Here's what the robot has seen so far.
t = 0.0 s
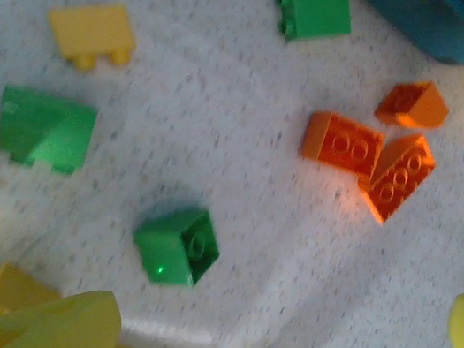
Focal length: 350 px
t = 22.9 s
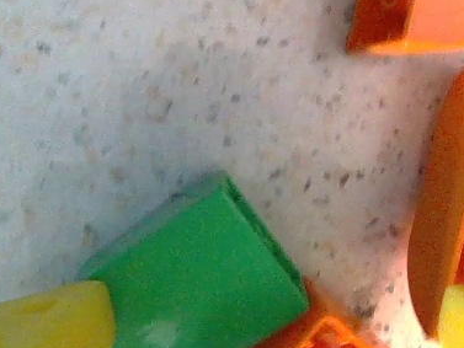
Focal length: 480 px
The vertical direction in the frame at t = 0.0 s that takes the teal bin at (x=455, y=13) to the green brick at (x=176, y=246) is down.
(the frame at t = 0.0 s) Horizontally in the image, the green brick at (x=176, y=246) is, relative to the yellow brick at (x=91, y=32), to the right.
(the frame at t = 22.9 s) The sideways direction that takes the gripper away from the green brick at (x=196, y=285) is right.
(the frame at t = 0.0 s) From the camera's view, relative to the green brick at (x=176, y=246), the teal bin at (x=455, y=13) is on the right.
